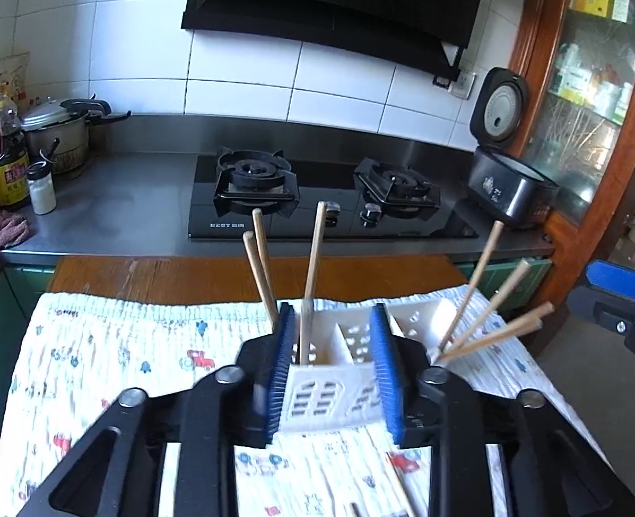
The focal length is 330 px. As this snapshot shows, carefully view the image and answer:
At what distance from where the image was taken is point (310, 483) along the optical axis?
0.934ft

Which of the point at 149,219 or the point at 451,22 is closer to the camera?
the point at 149,219

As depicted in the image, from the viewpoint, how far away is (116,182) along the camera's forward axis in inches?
27.93

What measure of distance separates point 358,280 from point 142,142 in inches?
30.71

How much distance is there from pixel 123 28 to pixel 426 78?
1.022 meters

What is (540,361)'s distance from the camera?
4.213 ft

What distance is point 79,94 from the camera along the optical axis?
71.8 centimetres

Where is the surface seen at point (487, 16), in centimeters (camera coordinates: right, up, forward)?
(64.1, 90.4, 85.8)

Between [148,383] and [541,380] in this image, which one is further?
[541,380]

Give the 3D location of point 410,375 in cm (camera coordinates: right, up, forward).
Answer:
(2.7, -3.5, 9.0)

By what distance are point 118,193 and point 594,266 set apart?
85.9cm

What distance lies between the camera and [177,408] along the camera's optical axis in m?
0.078

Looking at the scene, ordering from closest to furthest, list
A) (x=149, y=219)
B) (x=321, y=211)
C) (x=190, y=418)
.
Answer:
(x=190, y=418) → (x=321, y=211) → (x=149, y=219)

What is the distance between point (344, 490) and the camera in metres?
0.281

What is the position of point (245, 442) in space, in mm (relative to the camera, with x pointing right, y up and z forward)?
(-20, -50, 77)

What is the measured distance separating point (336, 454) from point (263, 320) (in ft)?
0.708

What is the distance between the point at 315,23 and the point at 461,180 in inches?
33.53

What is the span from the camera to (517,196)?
875 millimetres

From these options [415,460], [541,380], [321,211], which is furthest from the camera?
[541,380]

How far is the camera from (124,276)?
1.543ft

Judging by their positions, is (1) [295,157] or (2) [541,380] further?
(1) [295,157]

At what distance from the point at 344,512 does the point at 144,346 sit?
311 mm

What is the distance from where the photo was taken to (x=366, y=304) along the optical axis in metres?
0.534
